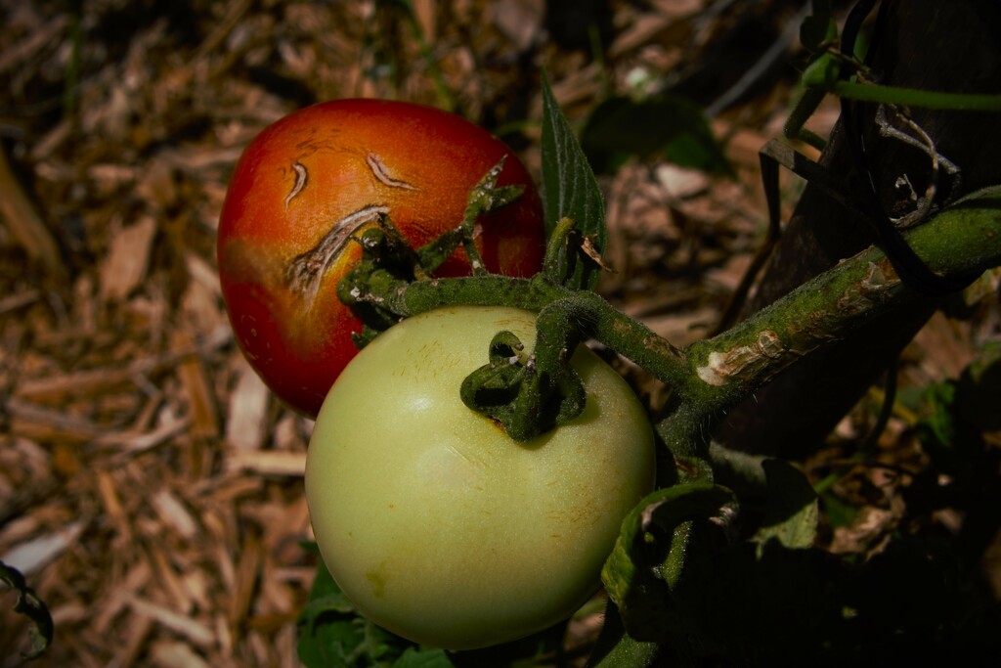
Would you say the green tomato at pixel x=467, y=487 lies more than 10 cm from where the camera is? Return a boolean.
Answer: true
Of pixel x=436, y=401 and pixel x=738, y=469, which has the smaller depth?
Answer: pixel x=436, y=401
For this image, determine the depth of the shriveled leaf at pixel x=658, y=554. Measure in cm.
Answer: 22.7 cm
Let me know the depth of the red tomato at pixel x=338, y=201. Measure in cm.
Answer: 27.2 cm
how far past pixel x=872, y=296 is pixel x=993, y=411, depth-wise
Measure in cm.
Answer: 12.2 cm
What is the depth value of the small green leaflet at pixel x=570, y=185, in cm?
Answer: 28.1 cm
If you stretched a string from the red tomato at pixel x=338, y=201 straight to the green tomato at pixel x=467, y=487, how long would it be, in cm?
Answer: 8.3 cm
